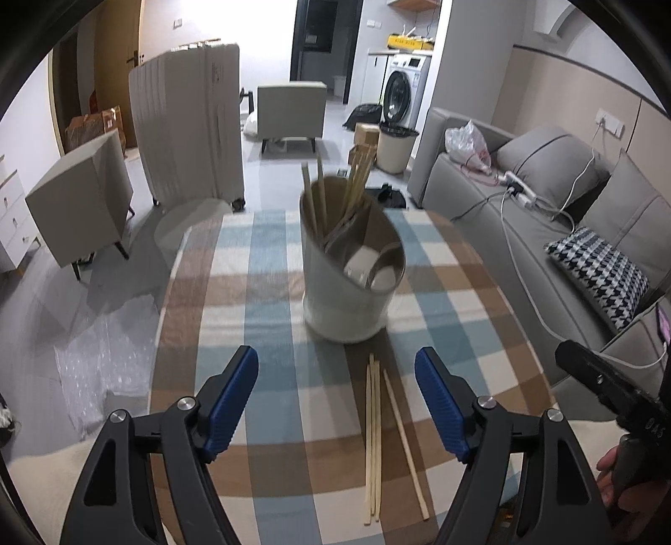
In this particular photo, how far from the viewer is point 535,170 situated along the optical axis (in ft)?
2.469

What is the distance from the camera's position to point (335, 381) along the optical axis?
0.286 meters

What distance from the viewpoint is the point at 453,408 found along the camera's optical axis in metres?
0.070

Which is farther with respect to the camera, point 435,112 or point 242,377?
point 435,112

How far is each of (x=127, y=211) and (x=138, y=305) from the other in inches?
19.56

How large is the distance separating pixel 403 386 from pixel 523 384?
0.210 meters

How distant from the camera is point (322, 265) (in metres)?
0.229

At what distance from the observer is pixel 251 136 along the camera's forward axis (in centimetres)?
182.3

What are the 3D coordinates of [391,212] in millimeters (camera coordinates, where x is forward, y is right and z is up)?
(551, 123, 131)

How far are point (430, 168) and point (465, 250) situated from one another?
0.718 meters

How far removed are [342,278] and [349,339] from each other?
0.110 metres

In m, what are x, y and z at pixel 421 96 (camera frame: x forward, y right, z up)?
(1.359, 0.563, 1.176)

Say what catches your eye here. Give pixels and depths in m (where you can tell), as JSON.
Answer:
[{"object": "grey sofa", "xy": [544, 222], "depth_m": 0.679}, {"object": "houndstooth cushion", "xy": [601, 273]}, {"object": "white divided utensil holder", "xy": [348, 285], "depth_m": 0.234}, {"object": "white suitcase", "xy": [189, 134], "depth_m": 0.667}, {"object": "checked tablecloth", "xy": [252, 268], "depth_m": 0.395}]

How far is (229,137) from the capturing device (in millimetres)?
794

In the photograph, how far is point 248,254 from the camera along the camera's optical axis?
0.416 meters

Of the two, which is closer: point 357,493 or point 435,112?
point 357,493

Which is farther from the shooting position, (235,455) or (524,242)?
(524,242)

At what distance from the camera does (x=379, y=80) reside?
2226 millimetres
